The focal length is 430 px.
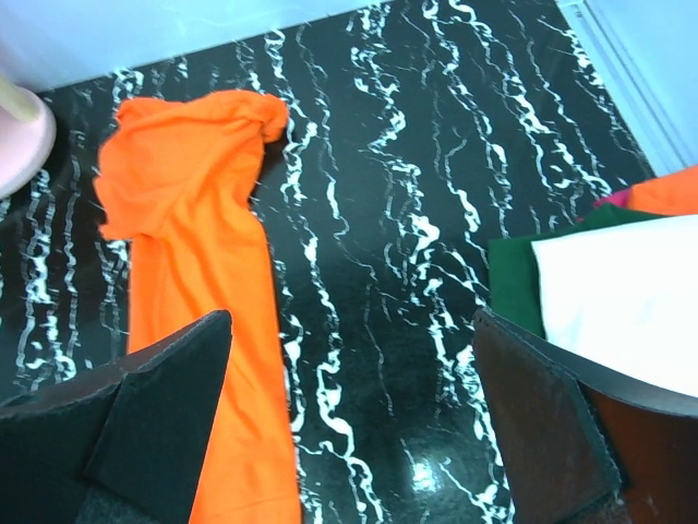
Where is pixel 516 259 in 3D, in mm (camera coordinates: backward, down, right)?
(-425, -7, 163)

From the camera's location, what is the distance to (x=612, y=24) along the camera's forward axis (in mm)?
577

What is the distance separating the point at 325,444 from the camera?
0.40 m

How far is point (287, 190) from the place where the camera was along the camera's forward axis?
0.50m

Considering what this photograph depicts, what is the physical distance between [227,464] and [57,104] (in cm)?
54.2

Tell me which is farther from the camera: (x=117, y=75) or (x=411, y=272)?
(x=117, y=75)

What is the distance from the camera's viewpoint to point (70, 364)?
453 millimetres

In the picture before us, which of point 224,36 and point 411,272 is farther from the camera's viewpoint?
point 224,36

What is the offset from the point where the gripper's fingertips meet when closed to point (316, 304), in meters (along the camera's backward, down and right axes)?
(-0.298, 0.020, -0.036)

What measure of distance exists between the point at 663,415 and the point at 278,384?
0.39 m

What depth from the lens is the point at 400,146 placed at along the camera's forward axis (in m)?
0.51

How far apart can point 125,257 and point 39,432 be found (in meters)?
0.48

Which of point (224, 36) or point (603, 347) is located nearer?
point (603, 347)

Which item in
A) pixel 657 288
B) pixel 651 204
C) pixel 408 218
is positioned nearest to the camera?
pixel 657 288

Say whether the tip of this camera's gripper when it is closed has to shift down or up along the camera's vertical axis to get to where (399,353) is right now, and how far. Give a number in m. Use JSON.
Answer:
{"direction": "down", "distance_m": 0.066}

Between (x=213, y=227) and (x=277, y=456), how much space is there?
0.24 metres

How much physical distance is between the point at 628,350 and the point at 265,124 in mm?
433

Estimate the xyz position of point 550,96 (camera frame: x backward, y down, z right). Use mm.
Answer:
(-509, -204, 236)

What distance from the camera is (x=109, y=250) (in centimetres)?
49.7

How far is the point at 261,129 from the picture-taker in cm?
50.4

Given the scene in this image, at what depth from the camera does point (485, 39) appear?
0.55 m

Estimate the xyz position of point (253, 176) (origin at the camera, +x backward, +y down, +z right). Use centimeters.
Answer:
(-50.3, -10.6, -11.8)

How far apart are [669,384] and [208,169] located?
47.7 cm

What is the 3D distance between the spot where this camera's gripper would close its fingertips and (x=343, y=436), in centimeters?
28.7

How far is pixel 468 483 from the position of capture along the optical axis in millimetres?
376

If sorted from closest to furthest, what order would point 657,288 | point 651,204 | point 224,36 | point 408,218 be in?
point 657,288 → point 651,204 → point 408,218 → point 224,36

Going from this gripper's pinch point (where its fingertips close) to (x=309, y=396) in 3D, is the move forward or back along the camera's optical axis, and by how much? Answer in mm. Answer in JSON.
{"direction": "forward", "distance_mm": 266}
